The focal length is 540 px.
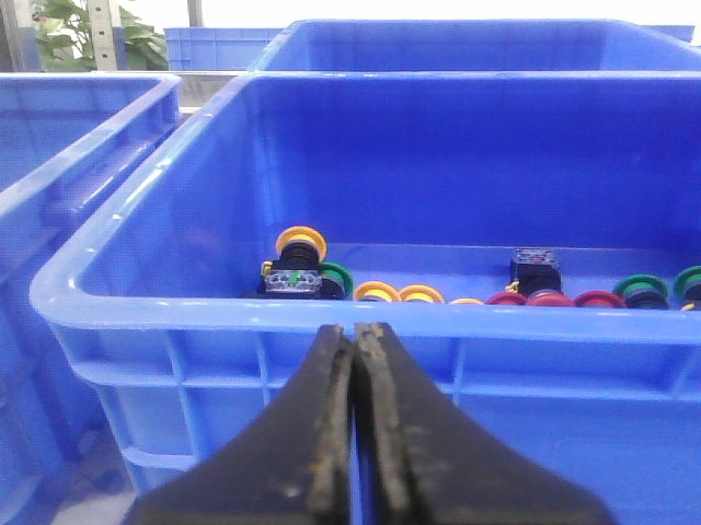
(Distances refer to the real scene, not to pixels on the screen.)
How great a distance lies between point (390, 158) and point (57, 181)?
268 mm

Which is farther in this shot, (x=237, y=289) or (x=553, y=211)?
(x=553, y=211)

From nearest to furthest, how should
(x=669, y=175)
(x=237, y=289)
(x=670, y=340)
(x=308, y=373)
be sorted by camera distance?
(x=308, y=373), (x=670, y=340), (x=237, y=289), (x=669, y=175)

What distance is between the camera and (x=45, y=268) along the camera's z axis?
0.637 feet

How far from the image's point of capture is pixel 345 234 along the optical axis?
19.91 inches

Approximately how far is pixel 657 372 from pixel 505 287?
0.893ft

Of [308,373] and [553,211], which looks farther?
[553,211]

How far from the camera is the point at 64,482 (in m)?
0.285

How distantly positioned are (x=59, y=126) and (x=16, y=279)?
250 mm

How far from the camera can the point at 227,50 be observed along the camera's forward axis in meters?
1.211

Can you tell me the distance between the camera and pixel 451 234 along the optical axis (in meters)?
0.500

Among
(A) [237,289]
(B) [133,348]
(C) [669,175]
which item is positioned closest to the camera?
(B) [133,348]

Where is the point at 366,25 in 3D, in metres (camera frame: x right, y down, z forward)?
(0.020, -0.283, 0.717)

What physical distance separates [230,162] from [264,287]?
0.092 meters

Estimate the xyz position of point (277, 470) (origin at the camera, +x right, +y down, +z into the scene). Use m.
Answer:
(-0.009, 0.029, 0.066)

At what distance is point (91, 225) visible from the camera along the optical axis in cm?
22.1

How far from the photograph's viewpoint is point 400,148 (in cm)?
46.1

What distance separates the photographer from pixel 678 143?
0.447 meters

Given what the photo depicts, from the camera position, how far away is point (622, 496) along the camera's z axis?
0.213 meters

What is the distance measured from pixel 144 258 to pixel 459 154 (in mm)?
295

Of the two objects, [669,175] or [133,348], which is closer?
[133,348]

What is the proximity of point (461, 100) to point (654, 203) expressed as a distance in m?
0.198

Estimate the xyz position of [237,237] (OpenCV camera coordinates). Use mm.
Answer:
(-85, 0, 400)
